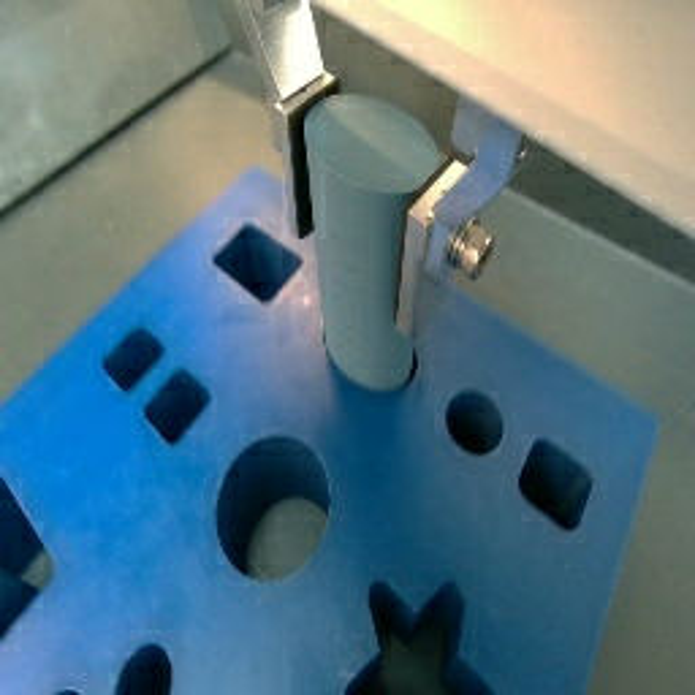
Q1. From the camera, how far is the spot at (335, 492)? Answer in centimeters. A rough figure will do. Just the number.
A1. 16

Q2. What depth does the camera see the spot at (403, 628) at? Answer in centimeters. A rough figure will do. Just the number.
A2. 16

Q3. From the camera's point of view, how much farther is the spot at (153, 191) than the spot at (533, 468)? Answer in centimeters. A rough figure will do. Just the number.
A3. 16

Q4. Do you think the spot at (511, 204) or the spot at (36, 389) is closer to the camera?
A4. spot at (36, 389)

